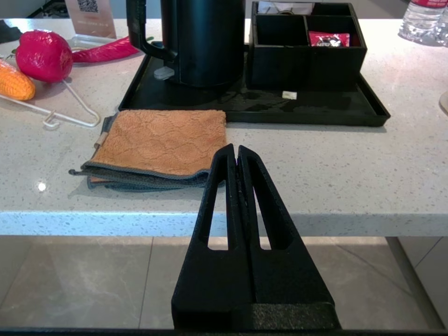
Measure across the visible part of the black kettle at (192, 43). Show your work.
Real span ≈ 16.6 cm
Edges: (132, 43), (243, 43)
Span in the image = 243 − 132 = 111 px
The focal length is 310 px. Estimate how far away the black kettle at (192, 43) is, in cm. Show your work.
Depth = focal length × real span / span in the image = 310 × 16.6 / 111 = 46.4 cm
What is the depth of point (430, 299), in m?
1.11
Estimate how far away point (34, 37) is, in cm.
43.4
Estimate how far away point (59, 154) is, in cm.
35.5
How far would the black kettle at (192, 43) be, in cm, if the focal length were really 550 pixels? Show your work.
Depth = focal length × real span / span in the image = 550 × 16.6 / 111 = 82.3 cm
